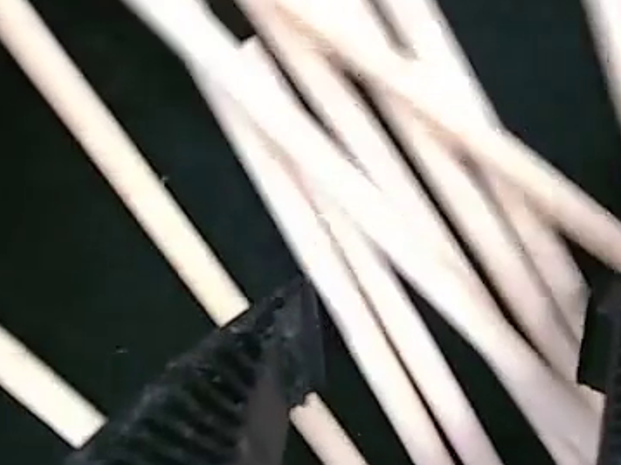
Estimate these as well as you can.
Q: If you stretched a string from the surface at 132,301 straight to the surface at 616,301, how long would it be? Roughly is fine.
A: A straight line from the surface at 132,301 to the surface at 616,301 would be 7 centimetres long.
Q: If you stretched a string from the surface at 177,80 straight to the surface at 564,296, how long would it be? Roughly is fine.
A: A straight line from the surface at 177,80 to the surface at 564,296 would be 7 centimetres long.
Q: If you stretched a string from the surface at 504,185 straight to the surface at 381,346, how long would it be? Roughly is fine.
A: A straight line from the surface at 504,185 to the surface at 381,346 would be 3 centimetres long.
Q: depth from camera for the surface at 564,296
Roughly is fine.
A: The surface at 564,296 lies at roughly 13 centimetres from the camera.
